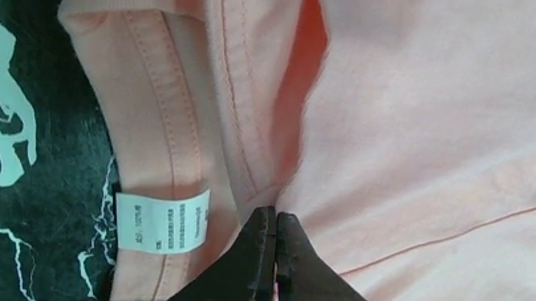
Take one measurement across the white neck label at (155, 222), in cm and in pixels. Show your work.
Physical size ≈ 3.2 cm
Edge pixels: (117, 224), (207, 221)
Size in pixels = √((207 - 117)² + (224 - 221)²) = 90 px
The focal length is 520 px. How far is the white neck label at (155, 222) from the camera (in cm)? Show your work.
Distance from the camera = focal length · physical size / size in pixels = 520 · 3.2 / 90 = 18.5 cm
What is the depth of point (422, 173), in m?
0.213
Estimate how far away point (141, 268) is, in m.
0.194
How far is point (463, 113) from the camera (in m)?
0.207
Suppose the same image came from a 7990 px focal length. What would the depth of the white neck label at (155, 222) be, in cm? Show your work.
Distance from the camera = focal length · physical size / size in pixels = 7990 · 3.2 / 90 = 284.1 cm
